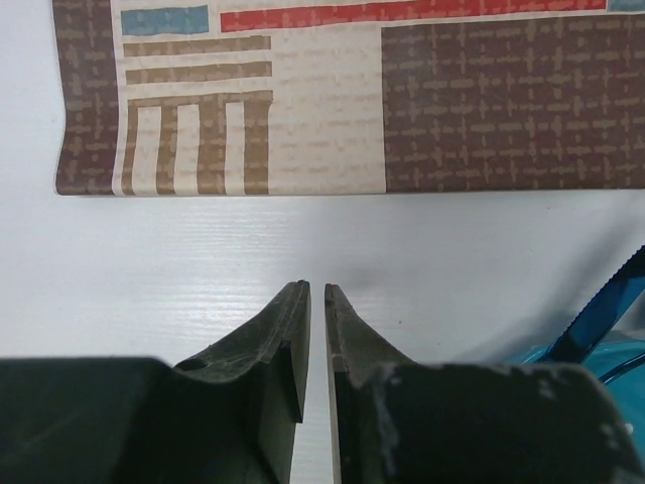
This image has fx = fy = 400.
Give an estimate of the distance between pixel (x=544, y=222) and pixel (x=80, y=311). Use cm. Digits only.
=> 26.7
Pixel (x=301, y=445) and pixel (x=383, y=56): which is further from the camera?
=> pixel (x=301, y=445)
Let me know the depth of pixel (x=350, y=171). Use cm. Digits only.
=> 20.8
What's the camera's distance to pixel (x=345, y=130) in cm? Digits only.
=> 20.7
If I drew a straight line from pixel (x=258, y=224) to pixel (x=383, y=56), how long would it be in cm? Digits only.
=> 11.0
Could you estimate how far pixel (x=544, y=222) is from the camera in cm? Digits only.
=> 21.5
